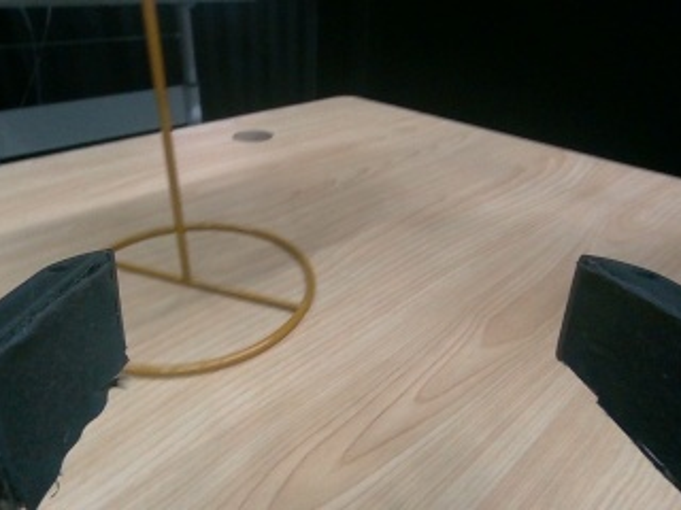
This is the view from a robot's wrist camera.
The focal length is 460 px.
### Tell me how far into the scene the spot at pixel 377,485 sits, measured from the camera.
approx. 7.1 inches

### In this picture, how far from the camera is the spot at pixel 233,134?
approx. 22.1 inches

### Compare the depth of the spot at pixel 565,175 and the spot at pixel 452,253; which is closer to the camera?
the spot at pixel 452,253

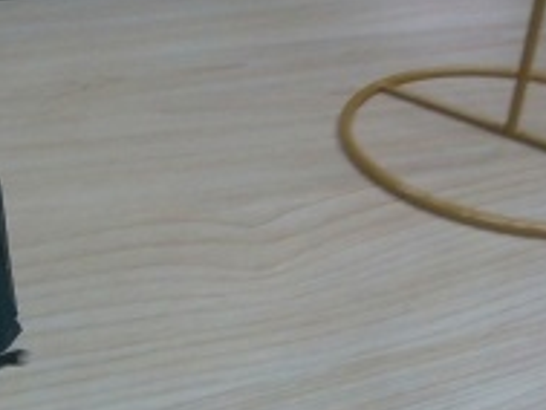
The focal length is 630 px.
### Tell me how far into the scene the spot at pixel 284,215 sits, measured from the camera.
approx. 9.6 inches

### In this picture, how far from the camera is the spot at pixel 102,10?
approx. 18.6 inches

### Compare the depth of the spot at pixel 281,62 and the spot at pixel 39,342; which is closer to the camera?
the spot at pixel 39,342

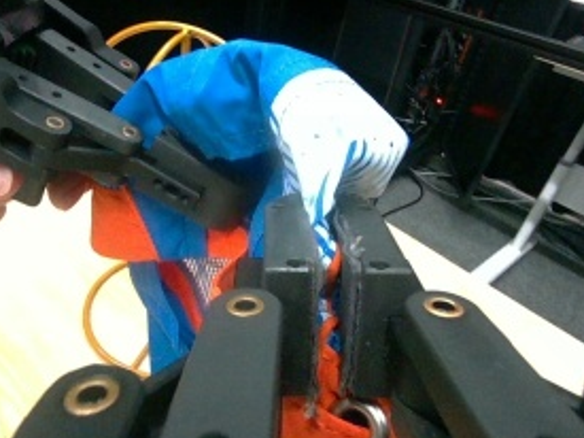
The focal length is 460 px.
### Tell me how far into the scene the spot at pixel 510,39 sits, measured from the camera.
approx. 41.4 inches

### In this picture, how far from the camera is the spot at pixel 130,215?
approx. 6.5 inches

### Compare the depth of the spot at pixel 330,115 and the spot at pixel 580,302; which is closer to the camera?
the spot at pixel 330,115

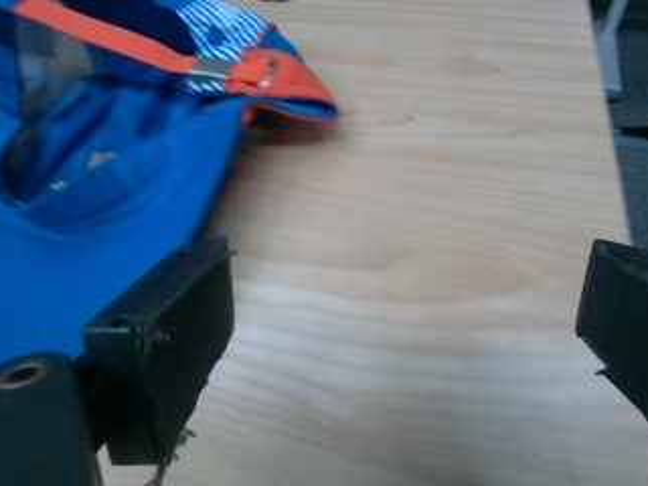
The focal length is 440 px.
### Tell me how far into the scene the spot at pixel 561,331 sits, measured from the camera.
approx. 6.1 inches

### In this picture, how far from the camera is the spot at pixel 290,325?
approx. 6.7 inches

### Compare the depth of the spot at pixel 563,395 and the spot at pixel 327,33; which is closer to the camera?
the spot at pixel 563,395

